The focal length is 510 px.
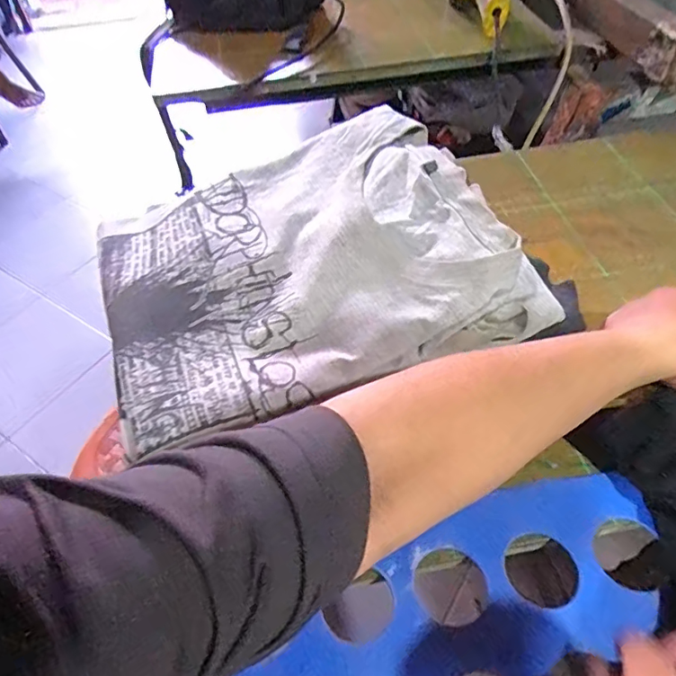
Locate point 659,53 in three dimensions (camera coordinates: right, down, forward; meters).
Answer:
(0.416, -0.369, 0.661)

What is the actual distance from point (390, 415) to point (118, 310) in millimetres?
222

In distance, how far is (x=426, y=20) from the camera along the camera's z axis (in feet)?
3.568

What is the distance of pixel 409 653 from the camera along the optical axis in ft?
0.885

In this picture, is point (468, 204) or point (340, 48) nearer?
point (468, 204)

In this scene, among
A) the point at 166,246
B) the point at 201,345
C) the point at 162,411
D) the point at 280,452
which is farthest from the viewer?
the point at 166,246

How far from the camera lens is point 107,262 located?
0.378 meters

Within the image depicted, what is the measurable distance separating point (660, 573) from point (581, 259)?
265 millimetres

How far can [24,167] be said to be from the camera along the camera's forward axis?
7.539 ft

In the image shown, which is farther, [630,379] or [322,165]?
[322,165]

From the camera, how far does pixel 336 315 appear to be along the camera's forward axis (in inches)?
13.01

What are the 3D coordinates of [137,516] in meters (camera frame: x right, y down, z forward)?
(-0.062, 0.055, 0.157)

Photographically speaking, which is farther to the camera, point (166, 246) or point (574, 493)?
point (166, 246)

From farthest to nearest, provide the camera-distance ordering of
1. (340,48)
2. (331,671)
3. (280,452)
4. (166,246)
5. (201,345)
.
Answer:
(340,48) > (166,246) > (201,345) > (331,671) > (280,452)

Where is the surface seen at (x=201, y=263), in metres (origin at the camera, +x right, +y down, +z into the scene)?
(-0.097, -0.053, 0.364)

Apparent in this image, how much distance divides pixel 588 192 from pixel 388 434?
1.393 feet

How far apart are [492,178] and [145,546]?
490mm

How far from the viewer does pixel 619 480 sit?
0.318 metres

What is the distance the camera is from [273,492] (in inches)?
7.09

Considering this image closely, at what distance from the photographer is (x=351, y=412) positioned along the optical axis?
21.5 centimetres

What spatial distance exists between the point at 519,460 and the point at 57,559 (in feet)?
0.646

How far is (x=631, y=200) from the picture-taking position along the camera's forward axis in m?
0.503

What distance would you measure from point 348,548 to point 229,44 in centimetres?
100.0
